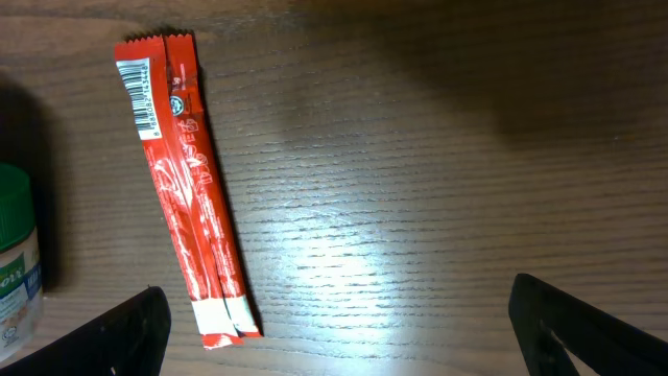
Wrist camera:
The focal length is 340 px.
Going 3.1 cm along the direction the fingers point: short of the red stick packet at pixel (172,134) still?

Yes.

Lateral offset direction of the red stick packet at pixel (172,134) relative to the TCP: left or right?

Left.

